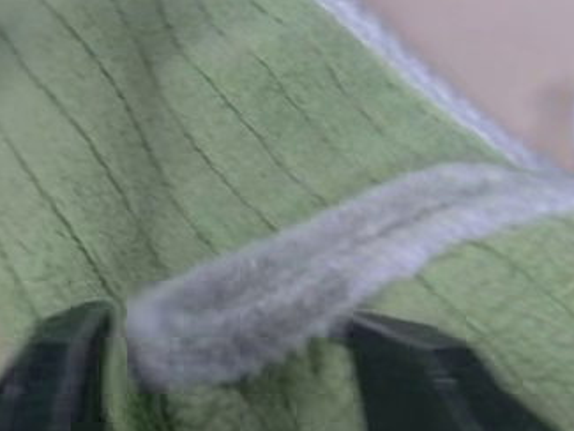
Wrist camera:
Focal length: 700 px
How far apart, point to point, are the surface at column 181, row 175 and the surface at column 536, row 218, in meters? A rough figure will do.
0.06 m
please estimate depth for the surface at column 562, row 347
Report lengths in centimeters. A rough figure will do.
11 cm
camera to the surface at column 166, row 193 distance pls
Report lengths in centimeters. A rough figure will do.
13 cm
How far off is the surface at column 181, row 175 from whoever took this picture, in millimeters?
133 mm
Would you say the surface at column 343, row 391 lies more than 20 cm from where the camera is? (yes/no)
No
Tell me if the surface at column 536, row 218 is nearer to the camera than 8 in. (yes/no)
Yes
